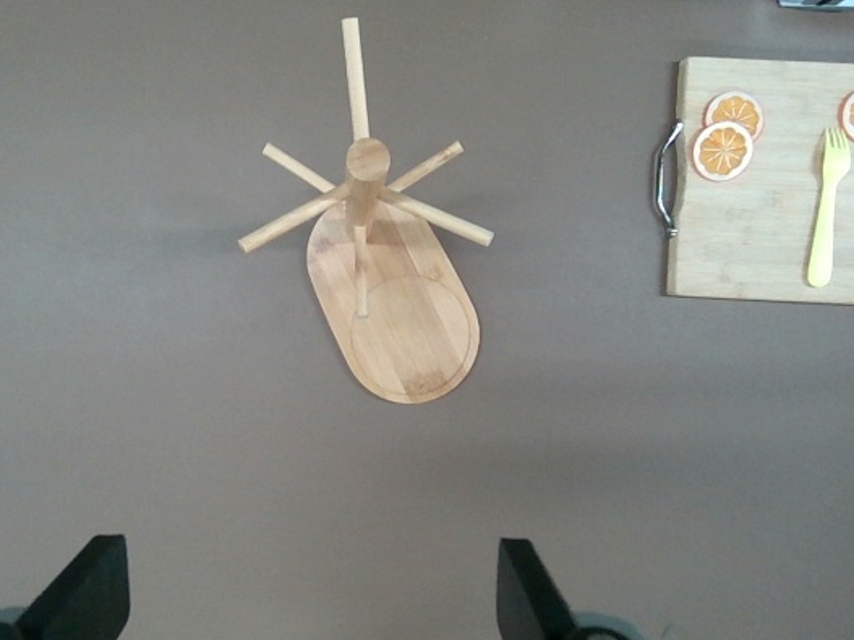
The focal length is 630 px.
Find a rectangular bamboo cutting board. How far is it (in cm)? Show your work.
Pixel: (741, 245)
Edges: (765, 298), (776, 62)
Size in the image = √((776 − 765)² + (298 − 62)²) = 236 px
Real size ≈ 23.6 cm
Depth = focal length × real size ÷ size in the image = 630 × 23.6 ÷ 236 = 63.0 cm
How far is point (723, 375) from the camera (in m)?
0.645
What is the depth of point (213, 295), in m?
0.632
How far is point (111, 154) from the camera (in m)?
0.626
